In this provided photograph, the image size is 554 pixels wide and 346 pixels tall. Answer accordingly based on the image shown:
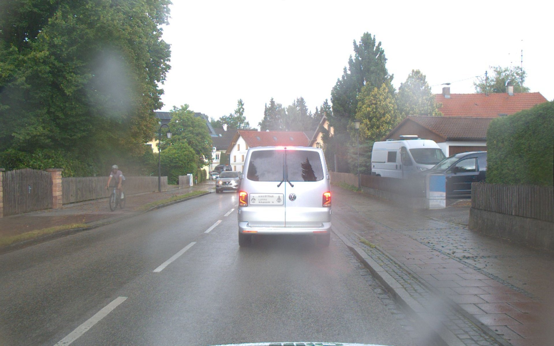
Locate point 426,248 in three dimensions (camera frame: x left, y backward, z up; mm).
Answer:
(-2642, -8477, -1355)

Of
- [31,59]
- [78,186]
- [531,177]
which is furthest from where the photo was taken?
[78,186]

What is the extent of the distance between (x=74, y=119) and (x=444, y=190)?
1401 centimetres

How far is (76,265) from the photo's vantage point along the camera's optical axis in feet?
24.7

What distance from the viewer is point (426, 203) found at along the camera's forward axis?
1719cm

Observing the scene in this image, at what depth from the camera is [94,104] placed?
17912 millimetres

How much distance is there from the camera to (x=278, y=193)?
8686 millimetres

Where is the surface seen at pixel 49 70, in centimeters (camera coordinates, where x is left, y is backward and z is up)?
(793, -1593, 326)

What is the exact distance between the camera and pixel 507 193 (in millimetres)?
9614

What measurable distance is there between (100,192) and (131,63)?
6.09 meters

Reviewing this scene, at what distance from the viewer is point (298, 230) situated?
8569 millimetres

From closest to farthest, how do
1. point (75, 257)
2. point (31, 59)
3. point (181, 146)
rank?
point (75, 257), point (31, 59), point (181, 146)

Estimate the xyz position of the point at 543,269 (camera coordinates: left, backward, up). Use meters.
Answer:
(-3.66, -6.51, -1.32)

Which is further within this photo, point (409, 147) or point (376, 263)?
point (409, 147)

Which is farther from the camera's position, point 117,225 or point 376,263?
point 117,225

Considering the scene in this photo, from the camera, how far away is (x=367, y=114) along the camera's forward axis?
31.1 metres

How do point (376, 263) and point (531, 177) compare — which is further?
point (531, 177)

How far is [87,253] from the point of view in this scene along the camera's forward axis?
8667mm

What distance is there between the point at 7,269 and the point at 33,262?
1.88ft

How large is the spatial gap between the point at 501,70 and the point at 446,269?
72.7 m

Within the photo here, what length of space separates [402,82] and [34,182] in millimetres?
25088

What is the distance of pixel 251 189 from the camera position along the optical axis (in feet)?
28.6

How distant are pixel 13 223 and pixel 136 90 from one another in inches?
451
